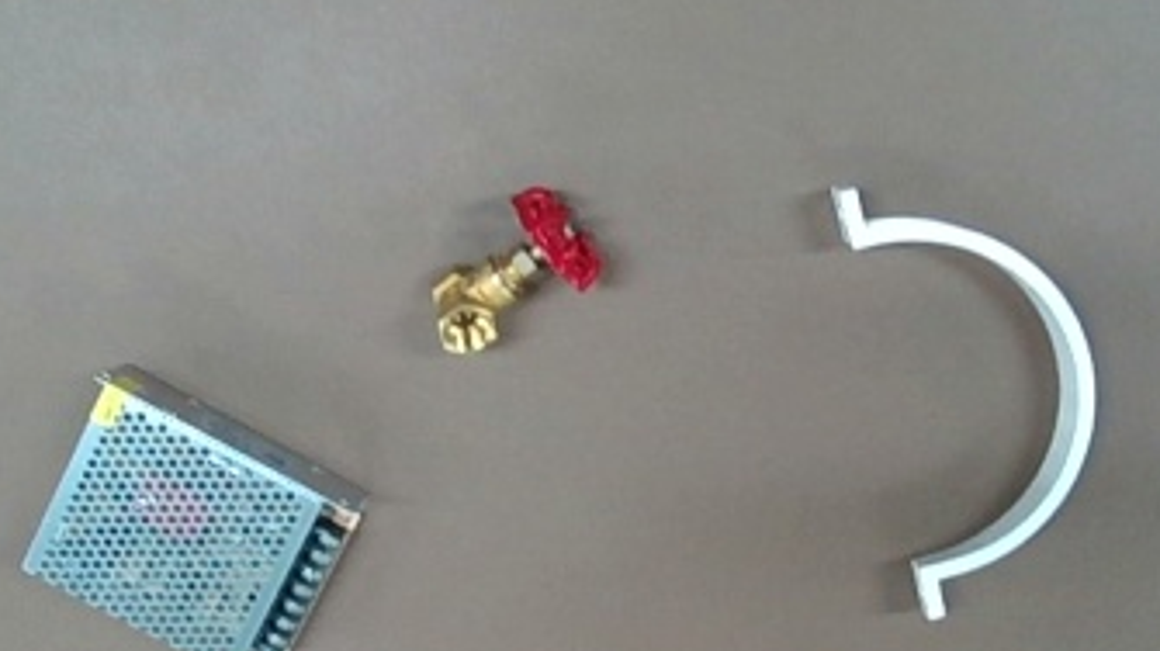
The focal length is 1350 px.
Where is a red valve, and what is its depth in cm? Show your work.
Location: (545, 216)
Edge pixels: (527, 193), (590, 284)
Size in pixels = √((590 − 527)² + (284 − 193)²) = 111 px
Physical size ≈ 4.6 cm
Depth = focal length × physical size / size in pixels = 1350 × 4.6 / 111 = 55.9 cm
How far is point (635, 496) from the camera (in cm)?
62.7
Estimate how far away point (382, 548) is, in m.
0.639
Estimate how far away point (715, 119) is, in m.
0.590
